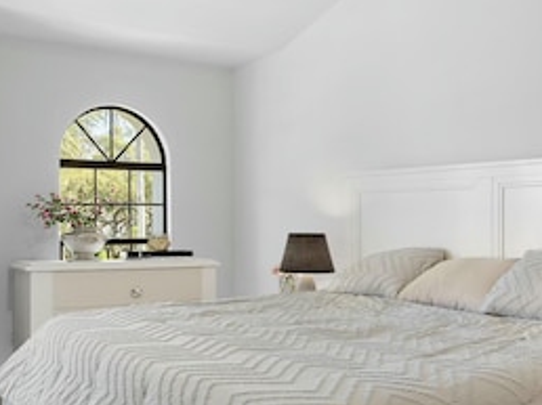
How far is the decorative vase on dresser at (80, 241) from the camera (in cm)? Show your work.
Opposite edges: (61, 241), (105, 241)
True size ≈ 29.8 cm
Size in pixels = 105 - 61 = 44 px
Focal length ≈ 670 px
Depth = focal length × true size / size in pixels = 670 × 29.8 / 44 = 453.8 cm
